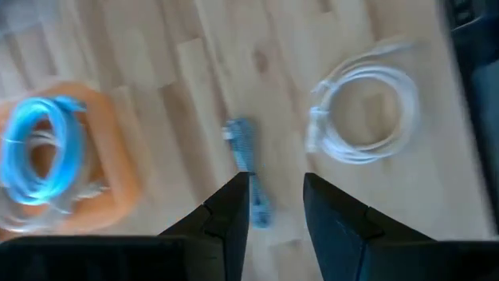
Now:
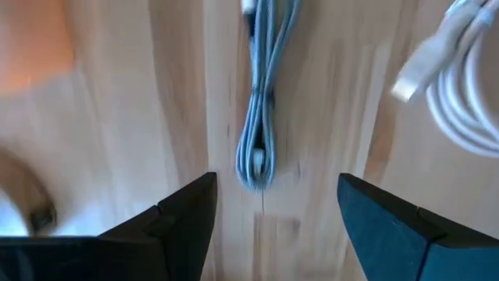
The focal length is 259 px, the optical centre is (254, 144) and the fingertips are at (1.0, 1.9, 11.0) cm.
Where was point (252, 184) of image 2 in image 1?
[262, 226]
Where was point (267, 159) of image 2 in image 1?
[265, 208]
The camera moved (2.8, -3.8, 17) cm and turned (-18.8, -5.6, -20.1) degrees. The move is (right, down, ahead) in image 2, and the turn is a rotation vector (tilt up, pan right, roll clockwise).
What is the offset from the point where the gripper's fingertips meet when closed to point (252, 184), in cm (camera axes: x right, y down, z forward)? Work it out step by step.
Same point in image 1: (262, 226)
Lens distortion: small
Without the rotation = (262, 226) rotated by (18.8, 5.6, 20.1) degrees = (273, 142)
Parallax in y = 142 − 184 = -42 px
Pixels from centre = 142 − 144 = -2 px
Depth = (focal length × move down − pixels from centre × move ahead) ÷ parallax = (259 × (-3.8) − (-2) × 17) ÷ (-42) = (-984.2 − (-34)) ÷ (-42) = -950.2 ÷ (-42) = 22.6 cm
Right of the camera = (x − centre x) × depth ÷ focal length = (252 − 254) × 22.6 ÷ 259 = -0.2 cm
Down from the camera = (y − centre y) × depth ÷ focal length = (184 − 144) × 22.6 ÷ 259 = 3.5 cm
Offset = (right, down, depth) − fingertips = (-0.2, 3.5, 22.6) − (1.0, 1.9, 11.0) = (-1.2, 1.6, 11.6) cm
Between the fingers? no
